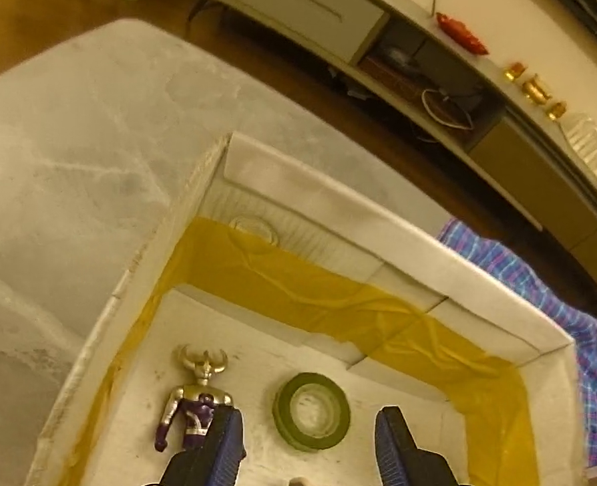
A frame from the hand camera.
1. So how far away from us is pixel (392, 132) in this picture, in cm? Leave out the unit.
154.0
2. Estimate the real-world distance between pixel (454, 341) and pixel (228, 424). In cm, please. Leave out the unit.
16.1
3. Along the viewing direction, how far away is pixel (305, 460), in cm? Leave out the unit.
21.3
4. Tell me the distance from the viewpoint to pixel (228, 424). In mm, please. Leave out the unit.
101
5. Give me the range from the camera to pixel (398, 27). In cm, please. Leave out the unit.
143.2
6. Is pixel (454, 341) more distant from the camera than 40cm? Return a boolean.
False
